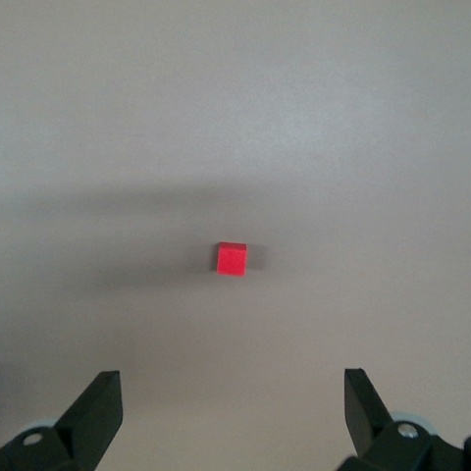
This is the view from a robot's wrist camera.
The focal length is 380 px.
**Question:** Tell me if the red cube would slide into a 5 cm opening without touching the sides.
**Answer:** Yes

**Question:** How far back from the lens is the red cube? In centimeters, please. Digits only.
**Answer:** 48.6

